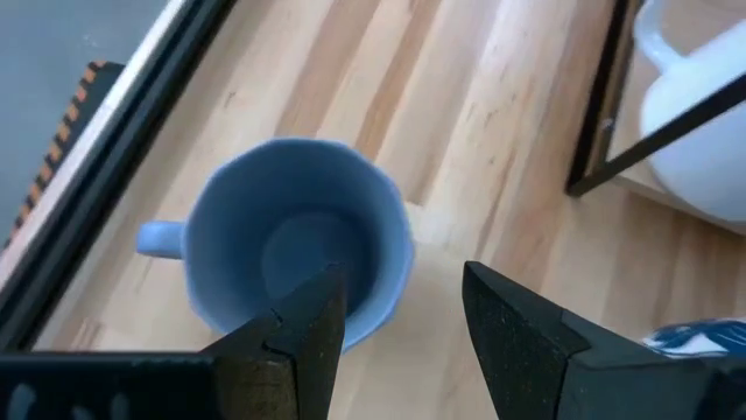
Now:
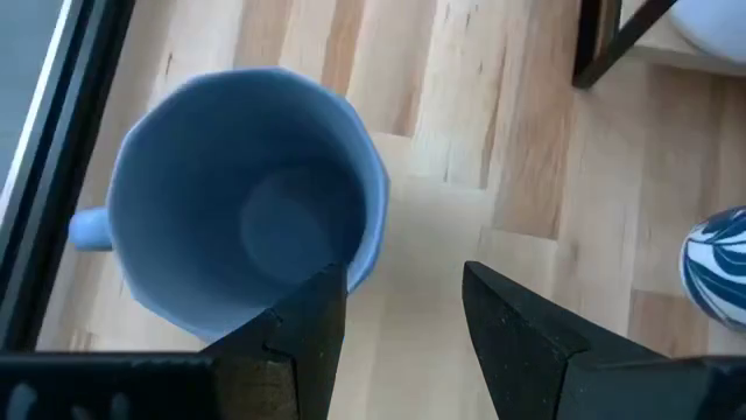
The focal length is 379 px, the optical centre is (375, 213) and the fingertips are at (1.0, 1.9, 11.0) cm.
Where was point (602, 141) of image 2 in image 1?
[582, 244]
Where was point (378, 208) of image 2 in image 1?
[402, 260]
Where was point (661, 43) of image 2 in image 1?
[639, 179]
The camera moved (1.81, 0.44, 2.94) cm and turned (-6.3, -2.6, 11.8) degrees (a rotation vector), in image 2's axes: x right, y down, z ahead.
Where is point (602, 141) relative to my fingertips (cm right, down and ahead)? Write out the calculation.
Same point in image 1: (582, 244)
Lens distortion: small
Corrected for the turn = (582, 244) rotated by (6.3, 2.6, -11.8) degrees = (603, 157)
Parallax in y = 157 - 141 = 16 px
Pixels from centre = 157 - 213 = -56 px
Depth = (focal length · move down - pixels from centre · move ahead) / parallax = (379 · 0.44 - (-56) · 2.94) / 16 = (166.76 - (-164.64)) / 16 = 331.4 / 16 = 20.7 cm
Right of the camera = (x - centre x) · depth / focal length = (602 - 375) · 20.7 / 379 = 12.4 cm
Down from the camera = (y - centre y) · depth / focal length = (141 - 213) · 20.7 / 379 = -3.9 cm
From the fingertips = (right, down, depth) - fingertips = (12.4, -3.9, 20.7) - (1.0, 1.9, 11.0) = (11.4, -5.8, 9.7) cm
Would closing now pinch that exact spot? no
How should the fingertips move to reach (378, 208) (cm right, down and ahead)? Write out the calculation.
Same point in image 1: (402, 260)
Lens distortion: small
Corrected for the turn = (402, 260) rotated by (6.3, 2.6, -11.8) degrees = (424, 210)
Parallax in x = 424 - 378 = 46 px
Pixels from centre = 424 - 375 = 49 px
Depth = (focal length · move right - pixels from centre · move ahead) / parallax = (379 · 1.81 - 49 · 2.94) / 46 = (685.99 - 144.06) / 46 = 541.93 / 46 = 11.8 cm
Right of the camera = (x - centre x) · depth / focal length = (378 - 375) · 11.8 / 379 = 0.1 cm
Down from the camera = (y - centre y) · depth / focal length = (208 - 213) · 11.8 / 379 = -0.2 cm
From the fingertips = (right, down, depth) - fingertips = (0.1, -0.2, 11.8) - (1.0, 1.9, 11.0) = (-0.9, -2.1, 0.8) cm
Would closing now pinch that exact spot? maybe
